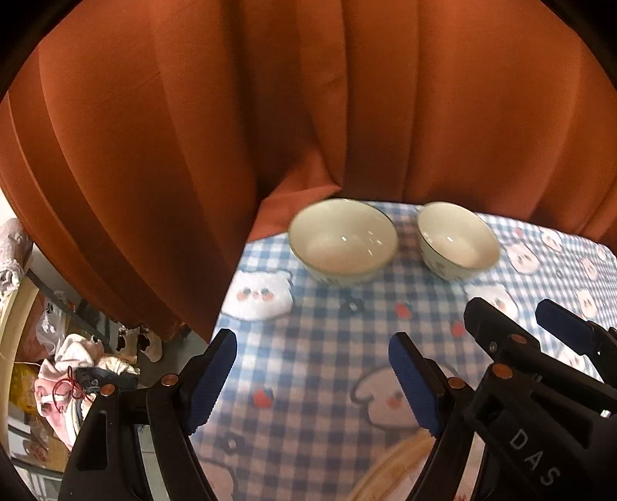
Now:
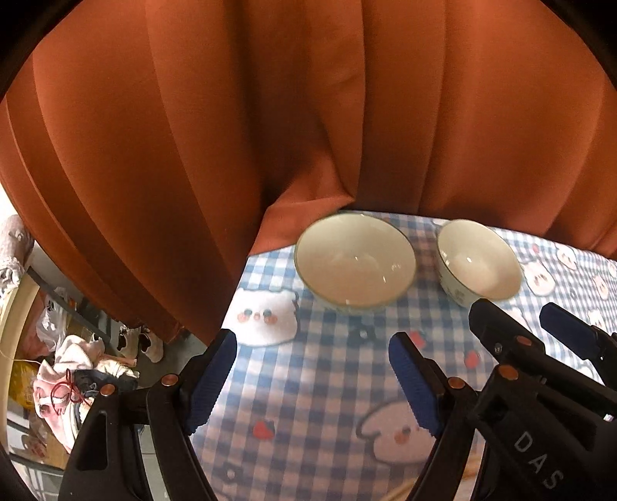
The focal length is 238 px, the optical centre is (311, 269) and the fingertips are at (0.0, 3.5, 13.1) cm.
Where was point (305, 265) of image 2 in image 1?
[298, 245]
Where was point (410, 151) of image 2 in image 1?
[391, 143]
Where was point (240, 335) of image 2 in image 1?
[240, 314]
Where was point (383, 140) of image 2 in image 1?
[366, 134]
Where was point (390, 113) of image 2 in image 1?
[371, 109]
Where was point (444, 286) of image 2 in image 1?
[425, 260]
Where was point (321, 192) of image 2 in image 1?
[311, 183]
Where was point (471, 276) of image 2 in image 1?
[452, 253]
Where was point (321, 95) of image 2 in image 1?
[310, 96]
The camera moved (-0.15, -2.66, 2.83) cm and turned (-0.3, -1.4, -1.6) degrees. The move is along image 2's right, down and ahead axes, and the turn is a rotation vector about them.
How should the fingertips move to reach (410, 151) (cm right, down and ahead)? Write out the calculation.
Same point in image 1: (391, 143)
Lens distortion: too large to triangulate
Depth by eye ≈ 26.3 cm
Right of the camera ≈ 12.9 cm
Down from the camera ≈ -15.4 cm
Offset = (right, down, depth) - fingertips = (12.9, -15.4, 26.3) - (0.0, 3.5, 13.1) = (12.9, -18.9, 13.2) cm
Would the fingertips close on that exact spot? no
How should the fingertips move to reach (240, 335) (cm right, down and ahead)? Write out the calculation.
Same point in image 1: (240, 314)
Lens distortion: too large to triangulate
Depth by eye ≈ 25.9 cm
Right of the camera ≈ -8.2 cm
Down from the camera ≈ 7.6 cm
Offset = (right, down, depth) - fingertips = (-8.2, 7.6, 25.9) - (0.0, 3.5, 13.1) = (-8.2, 4.1, 12.8) cm
Would the fingertips close on that exact spot? no
